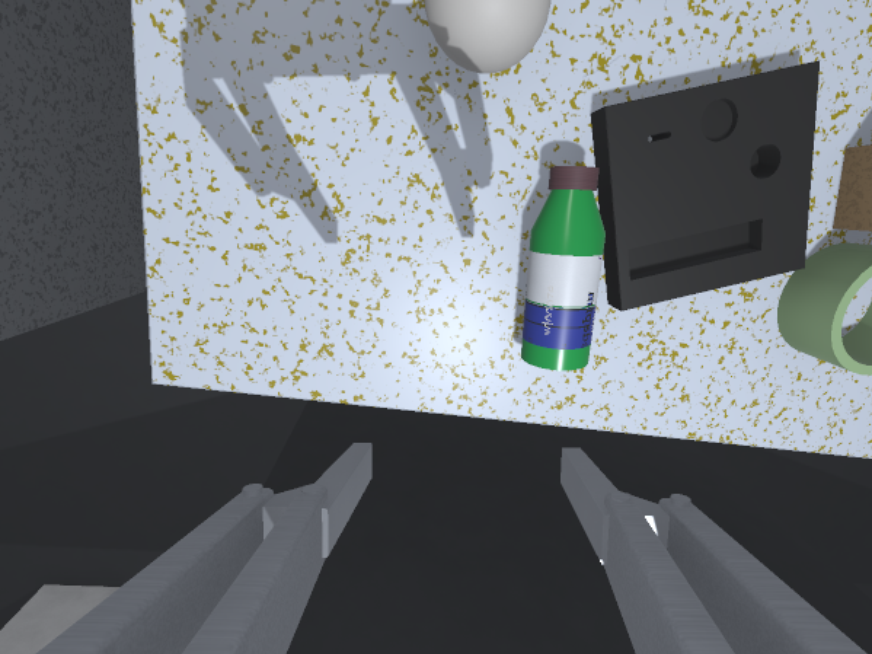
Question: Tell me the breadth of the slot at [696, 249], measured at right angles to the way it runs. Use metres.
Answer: 0.022

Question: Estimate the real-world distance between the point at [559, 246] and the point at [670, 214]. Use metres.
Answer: 0.087

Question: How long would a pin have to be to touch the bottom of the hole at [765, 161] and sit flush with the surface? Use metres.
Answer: 0.019

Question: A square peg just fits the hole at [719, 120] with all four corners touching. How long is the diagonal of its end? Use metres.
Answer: 0.025

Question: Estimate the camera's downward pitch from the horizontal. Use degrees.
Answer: 74

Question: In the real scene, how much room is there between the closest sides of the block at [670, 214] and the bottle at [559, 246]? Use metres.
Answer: 0.009

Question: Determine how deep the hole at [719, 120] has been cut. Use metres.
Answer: 0.005

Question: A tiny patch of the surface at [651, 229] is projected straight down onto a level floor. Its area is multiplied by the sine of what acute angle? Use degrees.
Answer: 90

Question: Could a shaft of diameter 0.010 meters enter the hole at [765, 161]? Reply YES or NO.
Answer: YES

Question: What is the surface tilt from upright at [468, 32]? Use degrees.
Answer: 39

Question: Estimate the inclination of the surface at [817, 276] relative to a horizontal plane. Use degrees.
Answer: 90

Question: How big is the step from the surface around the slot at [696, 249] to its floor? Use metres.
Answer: 0.012

